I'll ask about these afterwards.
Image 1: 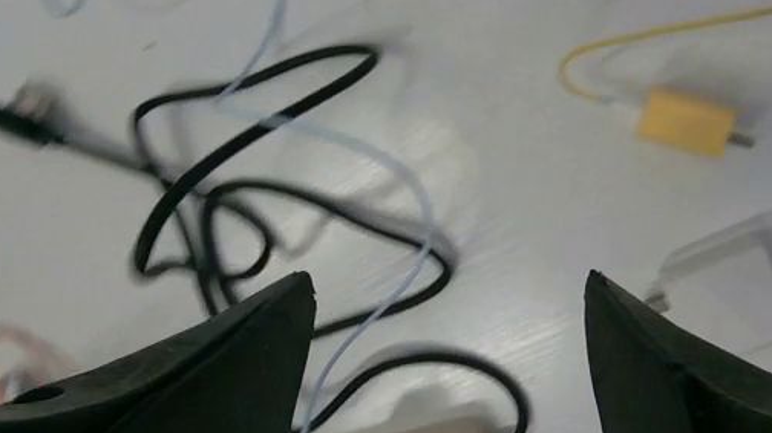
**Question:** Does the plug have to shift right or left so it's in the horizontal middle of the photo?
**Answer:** Left.

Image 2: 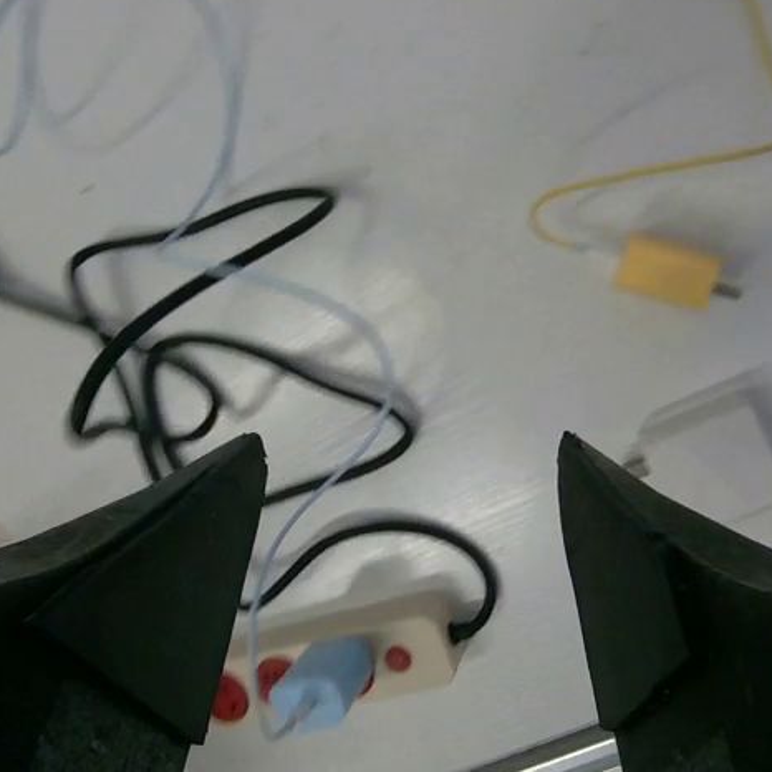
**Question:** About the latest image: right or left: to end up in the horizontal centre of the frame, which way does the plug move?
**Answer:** Left.

